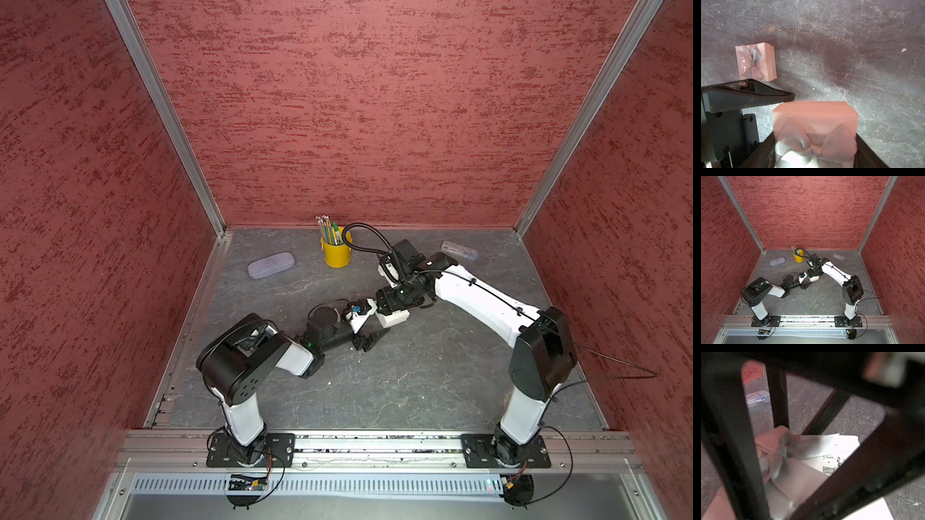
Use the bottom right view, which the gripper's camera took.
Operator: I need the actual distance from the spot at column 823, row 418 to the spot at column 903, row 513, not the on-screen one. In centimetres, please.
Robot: Roughly 18.4 centimetres.
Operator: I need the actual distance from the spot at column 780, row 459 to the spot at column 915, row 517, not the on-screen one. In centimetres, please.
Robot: Roughly 21.9 centimetres.
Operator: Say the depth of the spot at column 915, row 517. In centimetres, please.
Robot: Roughly 23.3 centimetres.
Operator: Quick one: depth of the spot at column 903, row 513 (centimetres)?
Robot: Roughly 23.8 centimetres.
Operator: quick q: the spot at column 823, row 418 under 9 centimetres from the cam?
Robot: No.
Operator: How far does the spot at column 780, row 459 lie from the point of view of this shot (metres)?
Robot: Roughly 0.087 metres.
